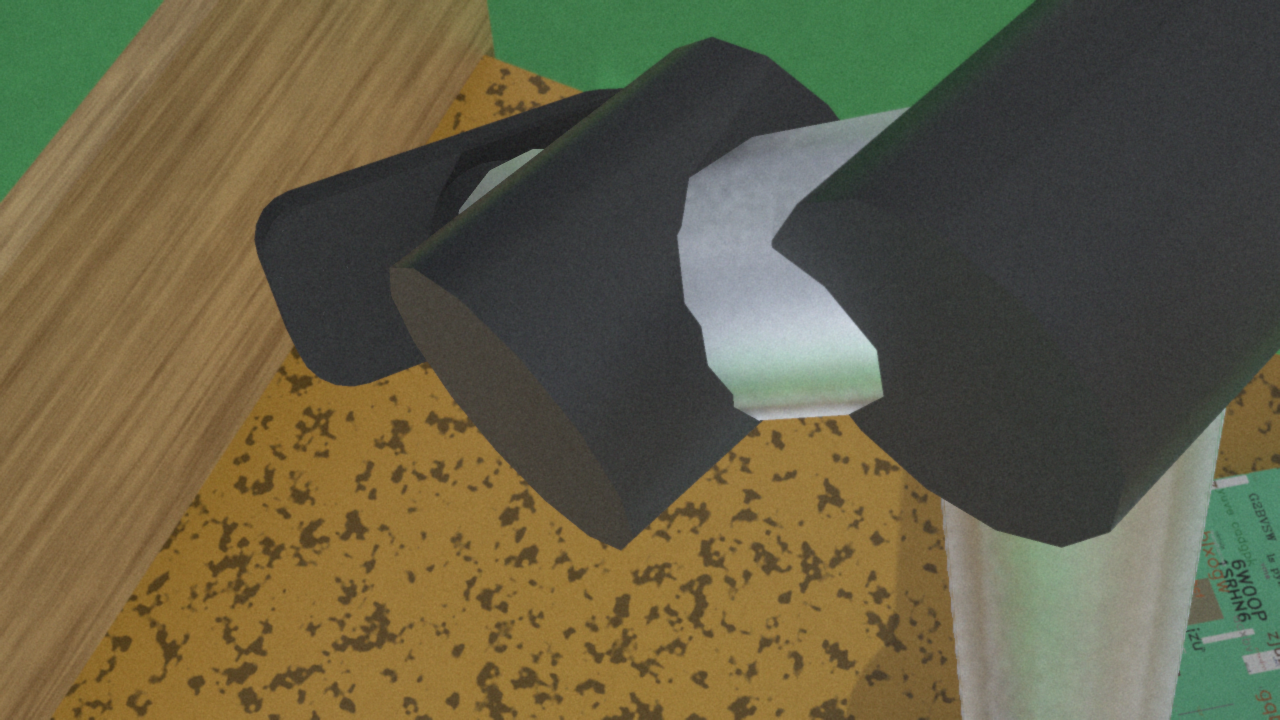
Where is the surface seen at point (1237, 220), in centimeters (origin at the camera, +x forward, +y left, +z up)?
(19.0, -8.6, 2.0)

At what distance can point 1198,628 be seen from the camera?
0.631 metres

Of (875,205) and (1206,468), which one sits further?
(1206,468)

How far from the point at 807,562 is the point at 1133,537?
1.387 ft

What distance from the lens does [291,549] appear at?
667 millimetres

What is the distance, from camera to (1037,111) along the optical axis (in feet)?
0.638

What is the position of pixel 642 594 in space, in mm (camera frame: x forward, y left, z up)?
(656, -1, -117)

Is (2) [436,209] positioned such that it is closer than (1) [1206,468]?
No

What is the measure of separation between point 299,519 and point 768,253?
50.0 centimetres

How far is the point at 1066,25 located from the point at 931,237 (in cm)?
4.9

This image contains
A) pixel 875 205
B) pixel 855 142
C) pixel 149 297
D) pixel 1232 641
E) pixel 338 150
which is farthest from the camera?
pixel 338 150

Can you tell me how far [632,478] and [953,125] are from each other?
0.082 metres

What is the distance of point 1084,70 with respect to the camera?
0.198m

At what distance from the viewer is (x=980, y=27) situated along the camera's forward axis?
1.981m

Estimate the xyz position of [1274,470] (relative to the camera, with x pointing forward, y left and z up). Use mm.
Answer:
(667, -321, -56)

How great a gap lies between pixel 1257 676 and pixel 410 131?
0.522 meters

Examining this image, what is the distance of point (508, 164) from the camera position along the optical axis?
0.319 meters

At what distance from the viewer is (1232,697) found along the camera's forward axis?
61.6 centimetres

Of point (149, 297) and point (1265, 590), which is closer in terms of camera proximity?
point (149, 297)

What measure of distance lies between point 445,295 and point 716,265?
4.8 centimetres

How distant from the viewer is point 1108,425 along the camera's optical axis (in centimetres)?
18.2

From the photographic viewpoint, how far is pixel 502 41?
1.969m

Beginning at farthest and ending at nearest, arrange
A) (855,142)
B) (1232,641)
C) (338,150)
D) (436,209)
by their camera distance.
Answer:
(338,150)
(1232,641)
(436,209)
(855,142)
